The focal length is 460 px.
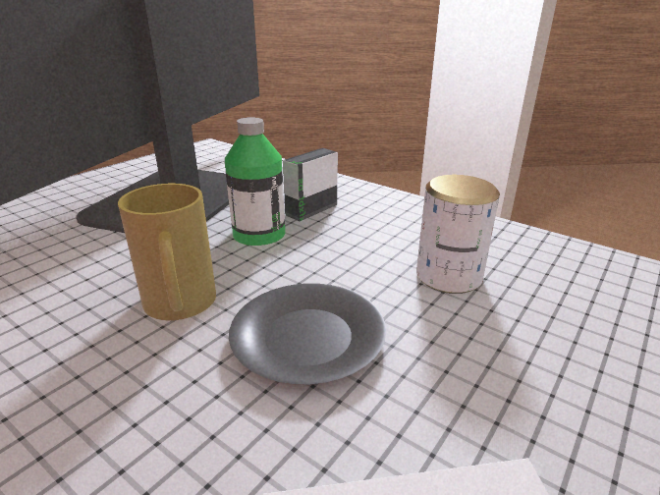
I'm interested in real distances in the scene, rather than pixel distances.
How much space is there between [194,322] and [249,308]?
0.054m

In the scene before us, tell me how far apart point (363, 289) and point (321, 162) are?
0.216 metres

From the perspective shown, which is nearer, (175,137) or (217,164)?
(175,137)

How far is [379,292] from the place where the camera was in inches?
19.35

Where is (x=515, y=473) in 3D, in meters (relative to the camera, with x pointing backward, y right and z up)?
(-0.282, 0.115, -0.140)

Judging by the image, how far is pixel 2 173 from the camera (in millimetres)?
441

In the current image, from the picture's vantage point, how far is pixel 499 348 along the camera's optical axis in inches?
16.29

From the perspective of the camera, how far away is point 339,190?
74.2cm

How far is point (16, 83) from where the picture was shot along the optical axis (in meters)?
0.440

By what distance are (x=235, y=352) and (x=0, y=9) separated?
1.189 ft

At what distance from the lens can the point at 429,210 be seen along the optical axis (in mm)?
462

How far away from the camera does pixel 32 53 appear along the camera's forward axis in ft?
1.477

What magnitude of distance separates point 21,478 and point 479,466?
0.968 ft

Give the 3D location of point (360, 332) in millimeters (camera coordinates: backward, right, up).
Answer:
(-420, 29, -78)

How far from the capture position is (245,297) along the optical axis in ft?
1.588

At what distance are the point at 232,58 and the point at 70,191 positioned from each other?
334 millimetres

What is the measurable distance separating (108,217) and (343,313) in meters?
0.369

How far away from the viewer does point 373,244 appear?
585mm

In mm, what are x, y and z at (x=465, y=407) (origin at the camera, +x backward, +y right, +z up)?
(-355, 105, -124)
